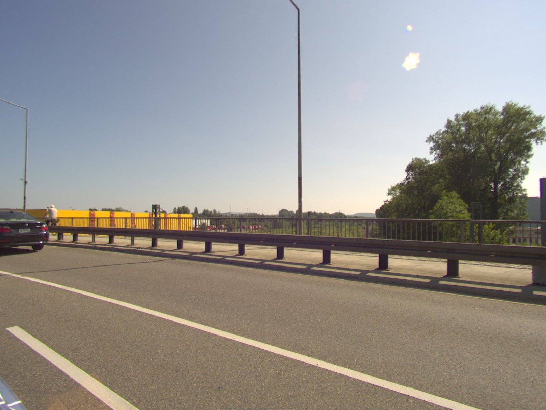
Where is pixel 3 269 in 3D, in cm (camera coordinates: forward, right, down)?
(844, -693, 160)

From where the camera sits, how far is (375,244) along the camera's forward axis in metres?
7.24

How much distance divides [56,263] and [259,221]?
660 centimetres

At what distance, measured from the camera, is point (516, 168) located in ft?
266

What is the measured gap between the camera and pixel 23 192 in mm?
22645

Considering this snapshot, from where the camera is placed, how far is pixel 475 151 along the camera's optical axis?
78819 millimetres

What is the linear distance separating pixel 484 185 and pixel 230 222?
82626 millimetres

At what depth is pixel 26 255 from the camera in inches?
448

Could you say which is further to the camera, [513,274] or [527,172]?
[527,172]

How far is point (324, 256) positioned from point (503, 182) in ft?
293

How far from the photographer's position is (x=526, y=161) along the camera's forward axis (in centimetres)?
8209

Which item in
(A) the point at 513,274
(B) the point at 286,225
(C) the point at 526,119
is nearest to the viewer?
(A) the point at 513,274

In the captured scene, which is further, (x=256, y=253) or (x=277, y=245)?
(x=256, y=253)

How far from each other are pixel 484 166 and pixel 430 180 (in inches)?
506

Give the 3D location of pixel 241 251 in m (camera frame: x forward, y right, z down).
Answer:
(9.52, -0.89, 1.27)

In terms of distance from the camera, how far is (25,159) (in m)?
22.9

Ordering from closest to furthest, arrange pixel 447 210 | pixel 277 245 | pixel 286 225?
pixel 277 245
pixel 286 225
pixel 447 210

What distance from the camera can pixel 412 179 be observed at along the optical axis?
81068mm

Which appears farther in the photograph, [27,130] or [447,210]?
[447,210]

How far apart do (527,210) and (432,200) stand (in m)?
24.0

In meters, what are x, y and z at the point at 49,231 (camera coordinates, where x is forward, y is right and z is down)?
(10.64, -7.19, 0.82)

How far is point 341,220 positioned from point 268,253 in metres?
2.52

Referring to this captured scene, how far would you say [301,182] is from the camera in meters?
12.1
